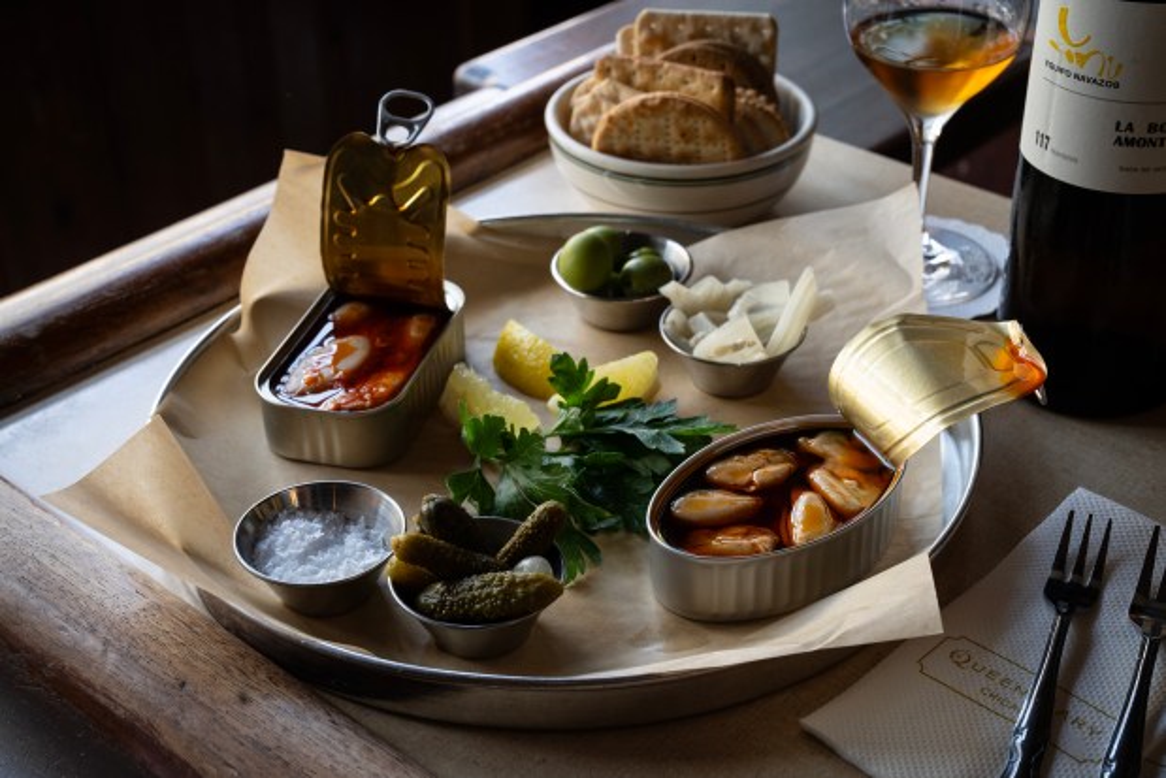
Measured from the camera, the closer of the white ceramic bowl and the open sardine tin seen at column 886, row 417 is the open sardine tin.
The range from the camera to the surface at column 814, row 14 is 1.367m.
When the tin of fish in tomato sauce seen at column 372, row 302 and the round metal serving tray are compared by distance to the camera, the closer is the round metal serving tray.
